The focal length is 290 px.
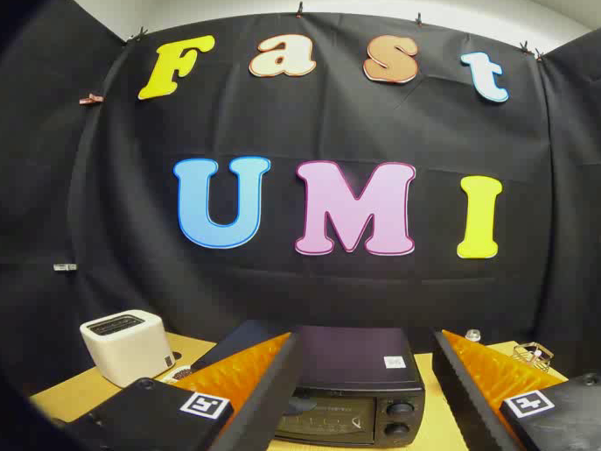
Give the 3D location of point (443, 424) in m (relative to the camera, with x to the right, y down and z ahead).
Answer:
(0.227, 0.425, 0.350)

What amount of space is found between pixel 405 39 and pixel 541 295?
134.3 centimetres

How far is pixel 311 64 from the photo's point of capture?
0.915 metres

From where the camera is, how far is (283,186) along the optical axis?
2.932 ft

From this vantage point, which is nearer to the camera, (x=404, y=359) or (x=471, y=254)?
(x=404, y=359)

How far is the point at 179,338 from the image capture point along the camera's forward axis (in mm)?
829

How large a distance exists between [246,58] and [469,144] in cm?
93.2

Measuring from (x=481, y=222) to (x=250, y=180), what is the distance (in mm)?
784

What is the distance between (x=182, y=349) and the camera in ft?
2.448

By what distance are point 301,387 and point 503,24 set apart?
1.924m

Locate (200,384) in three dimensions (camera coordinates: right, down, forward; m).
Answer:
(-0.043, 0.069, 0.091)

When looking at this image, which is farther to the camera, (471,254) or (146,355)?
(471,254)

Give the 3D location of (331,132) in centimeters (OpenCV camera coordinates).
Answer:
(9.0, -34.7, 89.0)

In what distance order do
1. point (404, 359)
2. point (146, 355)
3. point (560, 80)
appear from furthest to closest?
point (560, 80)
point (146, 355)
point (404, 359)

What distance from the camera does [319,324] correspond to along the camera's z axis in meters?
0.860

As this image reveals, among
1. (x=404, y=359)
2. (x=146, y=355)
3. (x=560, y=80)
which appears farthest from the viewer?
(x=560, y=80)

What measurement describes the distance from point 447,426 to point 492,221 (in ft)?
2.543

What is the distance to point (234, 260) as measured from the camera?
89.6 centimetres

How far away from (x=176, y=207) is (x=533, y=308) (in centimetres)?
139.0

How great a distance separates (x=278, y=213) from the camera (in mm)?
891

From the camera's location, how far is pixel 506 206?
0.819m

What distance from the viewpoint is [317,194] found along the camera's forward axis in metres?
0.879
